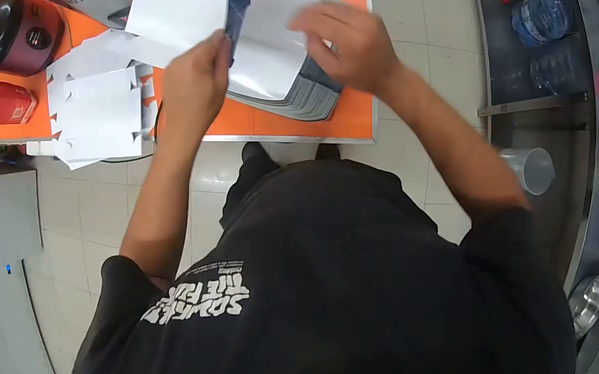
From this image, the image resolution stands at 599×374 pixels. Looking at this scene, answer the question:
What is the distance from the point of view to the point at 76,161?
676 millimetres

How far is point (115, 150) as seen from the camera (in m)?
0.66

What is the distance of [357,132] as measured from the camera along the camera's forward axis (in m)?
0.66

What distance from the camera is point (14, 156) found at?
1425mm

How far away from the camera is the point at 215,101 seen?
0.33 meters

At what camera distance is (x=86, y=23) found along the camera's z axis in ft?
3.25

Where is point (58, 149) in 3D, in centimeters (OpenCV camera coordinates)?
(-68.2, -9.8, 67.4)

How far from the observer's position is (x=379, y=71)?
0.924 feet

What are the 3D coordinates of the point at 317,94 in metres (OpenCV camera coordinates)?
(0.036, -0.172, 0.560)

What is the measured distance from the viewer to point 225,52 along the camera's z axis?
0.34m

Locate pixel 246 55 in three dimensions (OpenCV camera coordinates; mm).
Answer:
(-121, -321, 692)

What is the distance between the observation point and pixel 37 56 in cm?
57.3
